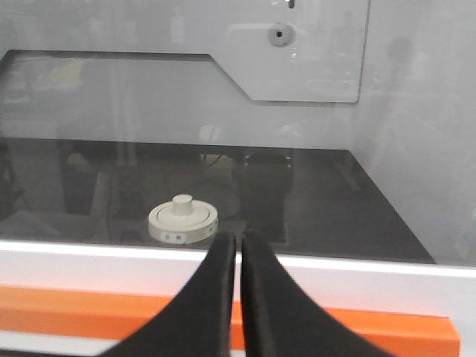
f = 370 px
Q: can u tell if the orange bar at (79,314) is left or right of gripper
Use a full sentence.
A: To grasp the orange bar at (79,314), the jaws have to slide left.
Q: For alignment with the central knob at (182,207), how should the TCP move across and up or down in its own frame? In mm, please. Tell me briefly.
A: Shift 64 mm to the left and 130 mm down.
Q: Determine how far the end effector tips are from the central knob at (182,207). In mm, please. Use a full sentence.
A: The gap from the gripper tips to the central knob at (182,207) is around 319 mm.
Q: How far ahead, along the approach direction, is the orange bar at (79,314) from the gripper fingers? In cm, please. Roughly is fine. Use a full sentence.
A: The forward offset of the orange bar at (79,314) from the gripper's fingertips along the approach axis is 11 cm.
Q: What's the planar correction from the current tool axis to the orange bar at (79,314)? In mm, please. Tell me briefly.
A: You'd move 115 mm to the left and 126 mm down.
